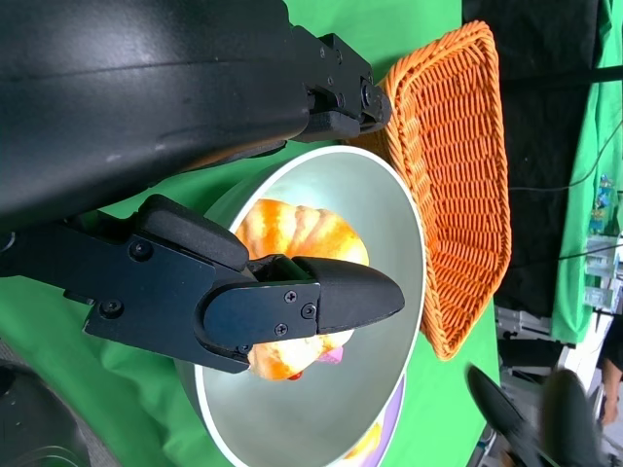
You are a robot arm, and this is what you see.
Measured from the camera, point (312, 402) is 292 mm away.
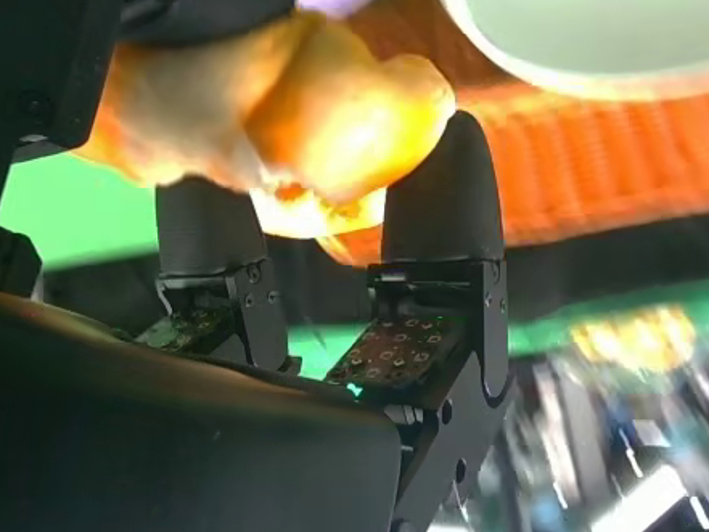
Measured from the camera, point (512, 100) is 250 mm away.
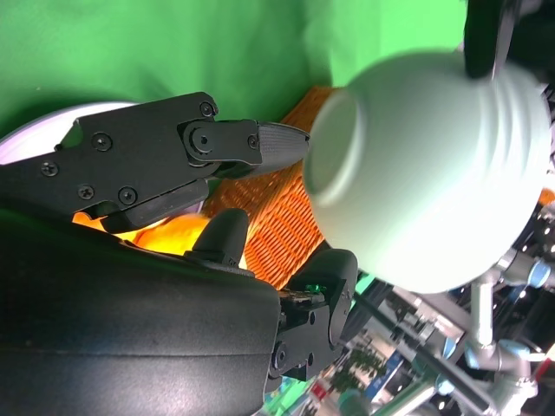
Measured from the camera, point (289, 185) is 333 mm away.
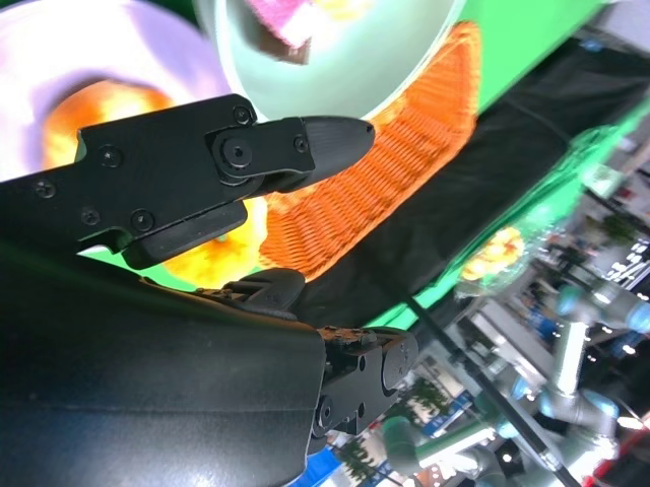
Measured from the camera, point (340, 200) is 494 mm away.
